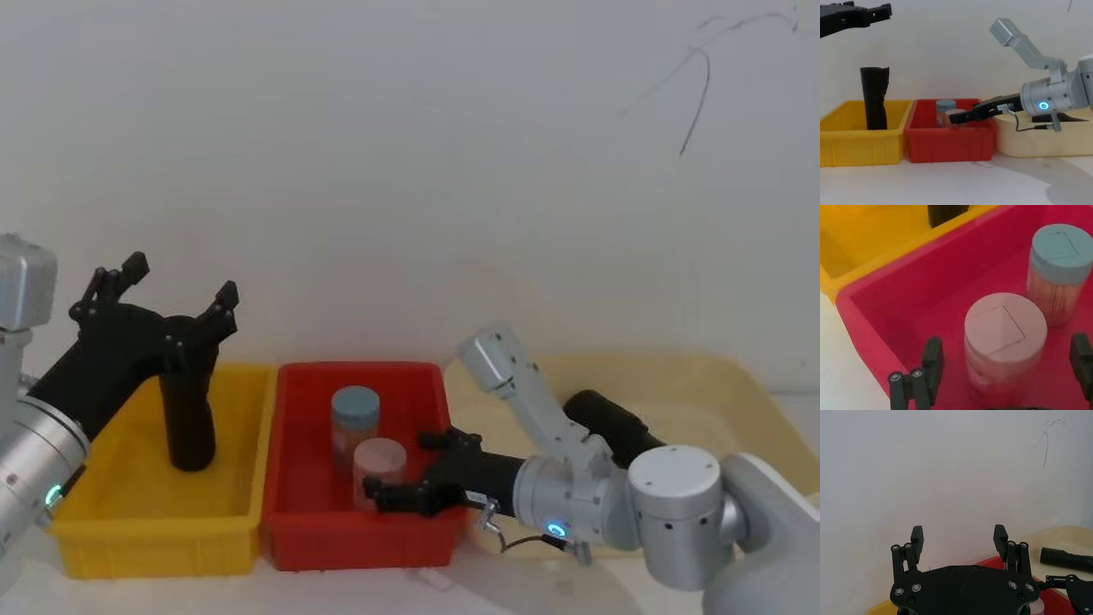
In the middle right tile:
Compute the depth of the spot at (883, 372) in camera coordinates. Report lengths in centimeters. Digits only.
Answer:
18.8
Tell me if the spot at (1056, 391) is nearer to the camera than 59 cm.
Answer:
yes
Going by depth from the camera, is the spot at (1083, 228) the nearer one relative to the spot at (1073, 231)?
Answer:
no
